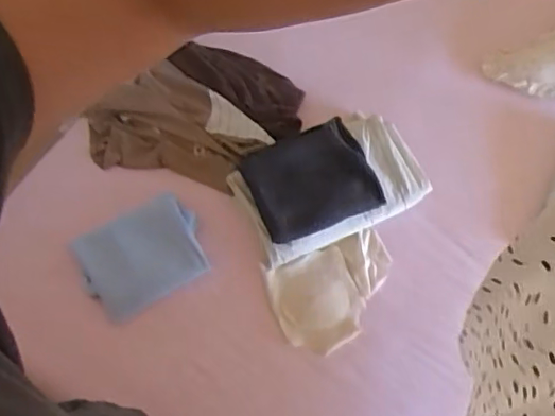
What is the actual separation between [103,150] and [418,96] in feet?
2.095

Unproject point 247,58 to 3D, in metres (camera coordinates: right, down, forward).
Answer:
(-0.061, -0.305, 1.236)

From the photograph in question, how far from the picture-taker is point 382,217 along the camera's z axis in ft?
3.635

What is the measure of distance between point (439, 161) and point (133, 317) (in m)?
0.647

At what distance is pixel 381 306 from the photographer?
105.3cm

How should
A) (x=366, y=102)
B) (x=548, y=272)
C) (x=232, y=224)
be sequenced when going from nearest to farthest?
(x=548, y=272)
(x=232, y=224)
(x=366, y=102)

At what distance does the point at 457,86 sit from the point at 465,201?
0.241 metres

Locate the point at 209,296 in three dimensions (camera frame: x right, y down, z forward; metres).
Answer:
(-0.115, 0.150, 1.026)

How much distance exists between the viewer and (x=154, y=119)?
114.4 centimetres

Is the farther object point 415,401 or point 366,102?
point 366,102

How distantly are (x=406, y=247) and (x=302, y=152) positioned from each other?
0.854 ft

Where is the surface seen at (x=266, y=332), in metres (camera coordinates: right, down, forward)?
(-0.018, 0.210, 1.019)

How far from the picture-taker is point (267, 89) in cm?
120.2

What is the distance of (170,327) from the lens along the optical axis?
1006 millimetres

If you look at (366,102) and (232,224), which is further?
(366,102)

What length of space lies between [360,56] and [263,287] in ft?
1.653

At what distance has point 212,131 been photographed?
114.1 centimetres

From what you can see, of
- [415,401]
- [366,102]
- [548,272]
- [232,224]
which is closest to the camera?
[548,272]

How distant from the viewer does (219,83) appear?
1185 mm

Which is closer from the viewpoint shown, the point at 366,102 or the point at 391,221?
the point at 391,221

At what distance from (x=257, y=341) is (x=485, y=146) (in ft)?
1.963

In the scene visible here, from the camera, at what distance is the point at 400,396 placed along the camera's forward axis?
3.213 ft

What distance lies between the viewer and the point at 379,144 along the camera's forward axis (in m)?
1.109
